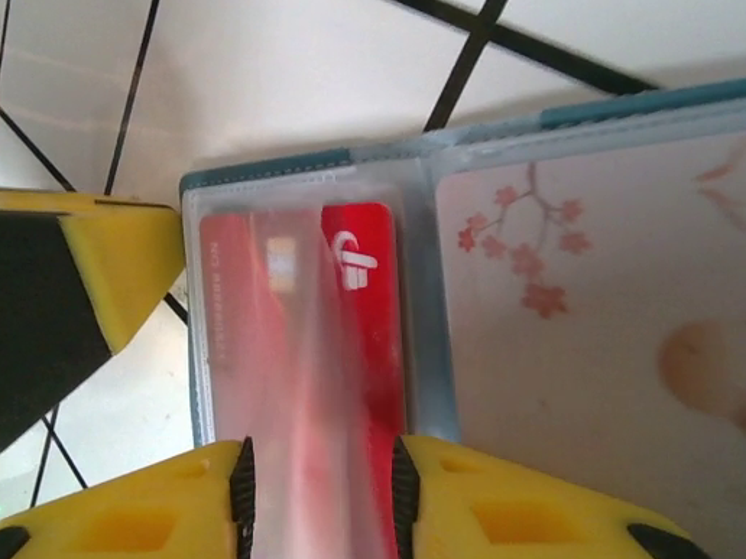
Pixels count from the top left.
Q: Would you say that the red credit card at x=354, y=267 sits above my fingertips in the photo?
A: Yes.
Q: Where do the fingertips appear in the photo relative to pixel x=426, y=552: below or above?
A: The fingertips appear above pixel x=426, y=552 in the photo.
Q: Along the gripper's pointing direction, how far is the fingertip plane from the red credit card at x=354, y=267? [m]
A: Close to 0.029 metres.
